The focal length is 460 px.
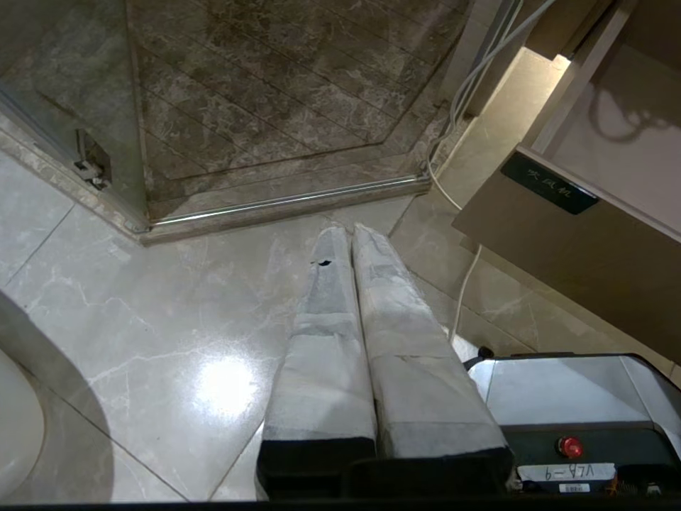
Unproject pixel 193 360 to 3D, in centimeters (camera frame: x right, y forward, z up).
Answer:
(-28.4, 86.8, -20.3)

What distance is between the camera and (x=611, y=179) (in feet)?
2.349

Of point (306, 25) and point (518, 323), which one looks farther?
point (306, 25)

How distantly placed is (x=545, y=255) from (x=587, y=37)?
374 millimetres

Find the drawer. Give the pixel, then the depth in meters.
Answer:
[640,157], 0.730 meters

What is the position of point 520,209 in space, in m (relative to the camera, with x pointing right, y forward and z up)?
(0.226, 0.600, 0.057)

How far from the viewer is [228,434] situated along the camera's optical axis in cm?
83.5

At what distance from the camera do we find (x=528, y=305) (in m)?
0.930

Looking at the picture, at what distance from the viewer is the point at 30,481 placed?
0.795 m

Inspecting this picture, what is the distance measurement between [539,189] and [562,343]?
1.587ft

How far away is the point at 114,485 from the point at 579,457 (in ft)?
2.496

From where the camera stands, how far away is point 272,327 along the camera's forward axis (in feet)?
2.929

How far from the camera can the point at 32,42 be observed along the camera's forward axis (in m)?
0.547

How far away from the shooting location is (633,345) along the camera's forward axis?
0.913 m

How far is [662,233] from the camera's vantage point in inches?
18.86

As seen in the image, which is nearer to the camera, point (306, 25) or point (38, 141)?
point (38, 141)

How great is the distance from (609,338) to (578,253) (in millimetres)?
414

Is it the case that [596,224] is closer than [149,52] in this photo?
Yes
